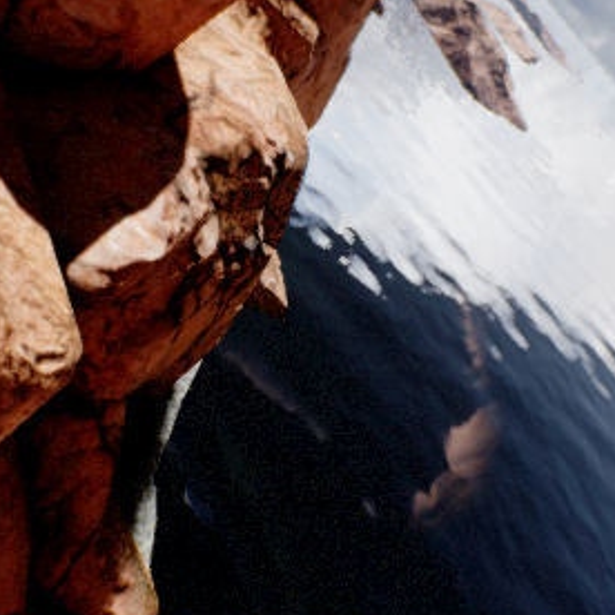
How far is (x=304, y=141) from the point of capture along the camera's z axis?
30.4m

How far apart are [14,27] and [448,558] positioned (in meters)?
43.6

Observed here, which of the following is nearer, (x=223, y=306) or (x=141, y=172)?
(x=141, y=172)

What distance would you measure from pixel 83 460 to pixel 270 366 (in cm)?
2104

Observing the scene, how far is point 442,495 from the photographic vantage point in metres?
54.6

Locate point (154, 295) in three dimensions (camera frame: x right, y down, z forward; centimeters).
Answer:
(-521, -56, 2390)

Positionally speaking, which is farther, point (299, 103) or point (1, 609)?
point (299, 103)

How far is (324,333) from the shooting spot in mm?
53638

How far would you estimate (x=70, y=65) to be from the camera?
74.5 feet

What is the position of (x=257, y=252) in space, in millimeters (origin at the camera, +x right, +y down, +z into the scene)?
(-2035, -2297, 27675)

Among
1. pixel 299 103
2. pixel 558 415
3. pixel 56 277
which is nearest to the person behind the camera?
pixel 56 277

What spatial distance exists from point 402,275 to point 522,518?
22777mm

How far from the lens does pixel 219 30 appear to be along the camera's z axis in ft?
98.3

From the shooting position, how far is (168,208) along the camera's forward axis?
22648mm

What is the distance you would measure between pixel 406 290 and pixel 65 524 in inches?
1797

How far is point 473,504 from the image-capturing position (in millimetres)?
57230

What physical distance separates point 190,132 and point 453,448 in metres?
41.4

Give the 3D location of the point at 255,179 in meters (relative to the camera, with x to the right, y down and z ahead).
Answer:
(-2.05, -4.99, 26.52)

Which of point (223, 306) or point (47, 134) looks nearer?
point (47, 134)

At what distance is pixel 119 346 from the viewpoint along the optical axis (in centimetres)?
2403

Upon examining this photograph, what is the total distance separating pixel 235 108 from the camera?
2644 cm

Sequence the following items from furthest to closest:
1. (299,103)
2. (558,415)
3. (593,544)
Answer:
(558,415), (593,544), (299,103)

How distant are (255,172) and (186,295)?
17.4 feet
